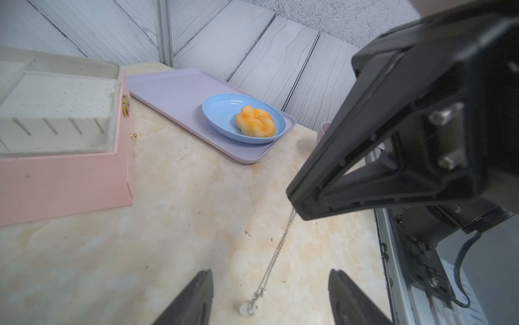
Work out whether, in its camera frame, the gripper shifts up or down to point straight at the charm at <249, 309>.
Down, in its own frame.
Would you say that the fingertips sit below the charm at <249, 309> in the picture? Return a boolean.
False.
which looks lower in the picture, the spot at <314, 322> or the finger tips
In the picture, the spot at <314, 322> appears lower than the finger tips.
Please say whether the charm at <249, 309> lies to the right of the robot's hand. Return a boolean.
false
